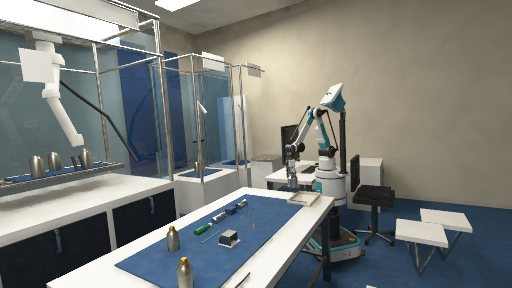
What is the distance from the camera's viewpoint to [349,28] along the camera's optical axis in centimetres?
414.9

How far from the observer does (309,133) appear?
15.515 feet

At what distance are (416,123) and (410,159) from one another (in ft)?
1.892

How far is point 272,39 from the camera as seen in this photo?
16.016 feet

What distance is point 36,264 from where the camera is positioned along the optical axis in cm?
195.5

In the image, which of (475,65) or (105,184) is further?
(475,65)

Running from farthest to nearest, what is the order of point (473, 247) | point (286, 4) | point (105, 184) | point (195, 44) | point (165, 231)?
point (195, 44), point (286, 4), point (105, 184), point (473, 247), point (165, 231)

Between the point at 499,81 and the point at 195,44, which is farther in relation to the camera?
the point at 195,44

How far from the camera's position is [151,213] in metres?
2.824

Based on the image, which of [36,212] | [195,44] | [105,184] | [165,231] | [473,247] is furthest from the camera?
[195,44]

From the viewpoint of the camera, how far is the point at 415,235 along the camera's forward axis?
195.4 cm

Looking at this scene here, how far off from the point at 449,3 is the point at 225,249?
439.6 cm

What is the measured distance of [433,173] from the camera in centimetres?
379.6

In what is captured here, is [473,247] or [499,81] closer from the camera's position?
[473,247]

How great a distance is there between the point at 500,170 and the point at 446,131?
32.28 inches

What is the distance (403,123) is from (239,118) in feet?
9.915

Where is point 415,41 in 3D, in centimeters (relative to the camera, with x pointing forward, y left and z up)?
(370.9, -240.7, 154.7)

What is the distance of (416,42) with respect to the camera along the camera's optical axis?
12.154 feet

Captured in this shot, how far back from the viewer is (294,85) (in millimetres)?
4765

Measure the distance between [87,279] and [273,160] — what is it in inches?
126.48

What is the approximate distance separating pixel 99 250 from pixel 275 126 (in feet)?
11.809

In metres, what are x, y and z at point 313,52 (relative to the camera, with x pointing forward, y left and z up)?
(4.503, -1.053, 1.676)

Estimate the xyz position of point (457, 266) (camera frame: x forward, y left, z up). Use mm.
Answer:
(2255, -1849, -1124)
